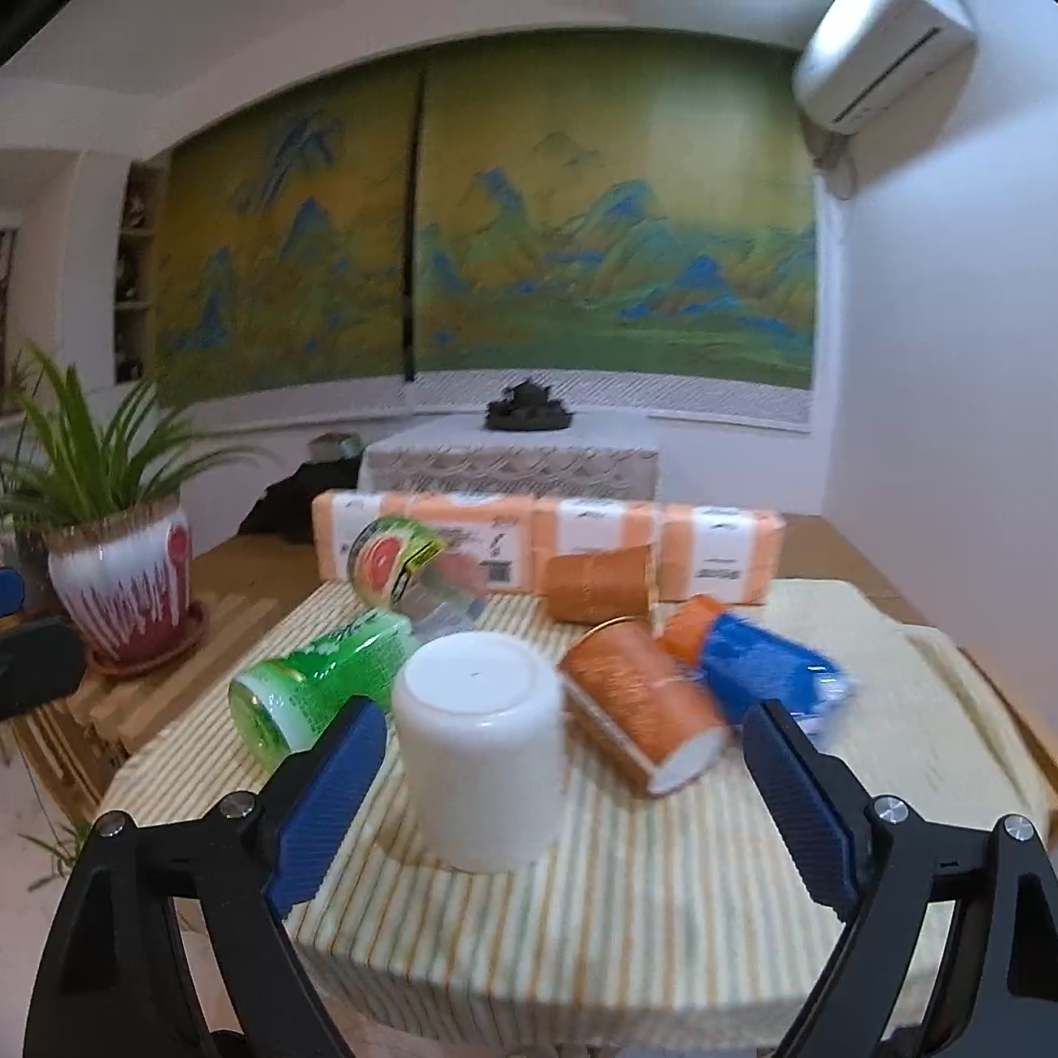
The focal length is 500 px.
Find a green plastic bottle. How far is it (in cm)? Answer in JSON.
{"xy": [281, 699], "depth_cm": 22.2}
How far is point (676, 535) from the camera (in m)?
0.432
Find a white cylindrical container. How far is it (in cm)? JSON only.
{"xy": [476, 699], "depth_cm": 18.4}
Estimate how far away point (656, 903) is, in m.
0.187
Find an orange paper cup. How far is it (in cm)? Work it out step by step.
Location: (634, 699)
Edge pixels: (598, 744), (681, 670)
Apparent size = √((681 - 598)² + (744 - 670)²) = 111 px
Physical size ≈ 6.0 cm
Distance from the camera = focal length · physical size / apparent size = 500 · 6.0 / 111 = 27.0 cm
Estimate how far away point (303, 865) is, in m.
0.064
